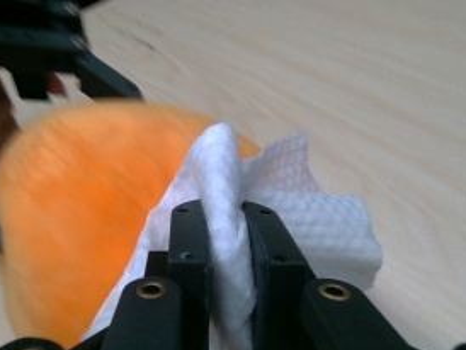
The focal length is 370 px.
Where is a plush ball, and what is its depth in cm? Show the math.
Pixel: (87, 169)
Endpoints: (6, 303), (130, 102)
Span in pixels = sqrt((130 - 6)**2 + (303 - 102)**2) = 236 px
Real span ~ 8.6 cm
Depth = focal length * real span / span in pixels = 370 * 8.6 / 236 = 13.5 cm
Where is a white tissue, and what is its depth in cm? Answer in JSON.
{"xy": [225, 180], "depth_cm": 9.2}
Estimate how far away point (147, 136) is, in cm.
13.3
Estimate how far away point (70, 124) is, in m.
0.13
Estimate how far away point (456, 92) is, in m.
0.24
